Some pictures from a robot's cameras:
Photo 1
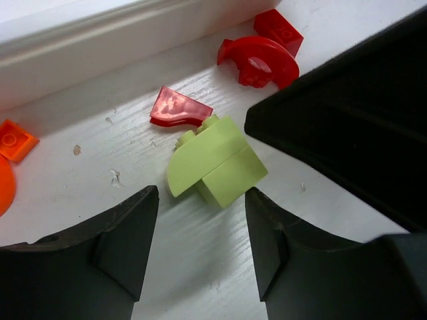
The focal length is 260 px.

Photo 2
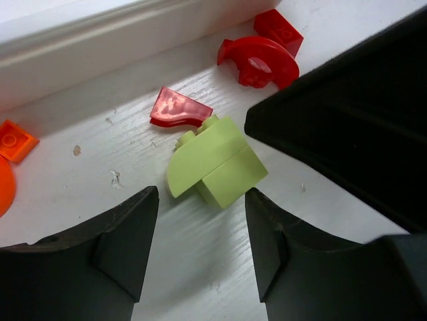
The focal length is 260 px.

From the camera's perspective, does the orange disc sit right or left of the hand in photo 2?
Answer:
Left
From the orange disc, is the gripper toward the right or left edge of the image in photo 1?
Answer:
Right
